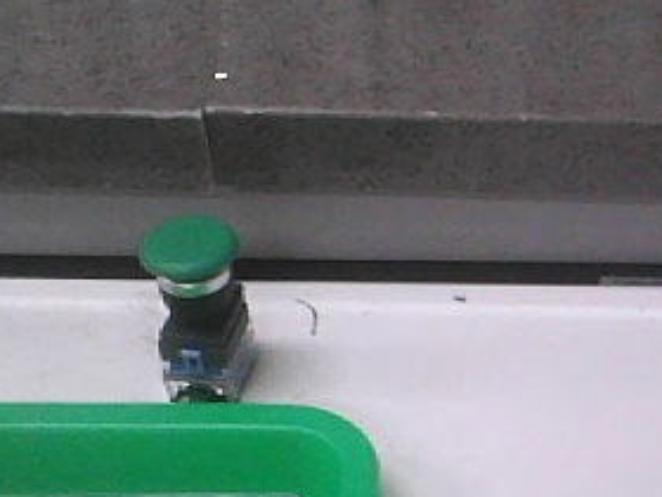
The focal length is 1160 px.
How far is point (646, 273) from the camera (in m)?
0.572
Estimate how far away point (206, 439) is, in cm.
44.7
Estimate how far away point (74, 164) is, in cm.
51.6
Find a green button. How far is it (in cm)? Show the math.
Location: (190, 249)
Endpoints: (140, 249), (237, 249)
Size in the image = 237 - 140 = 97 px
True size ≈ 3.7 cm
Distance from the camera = focal length * true size / size in the image = 1160 * 3.7 / 97 = 44.2 cm
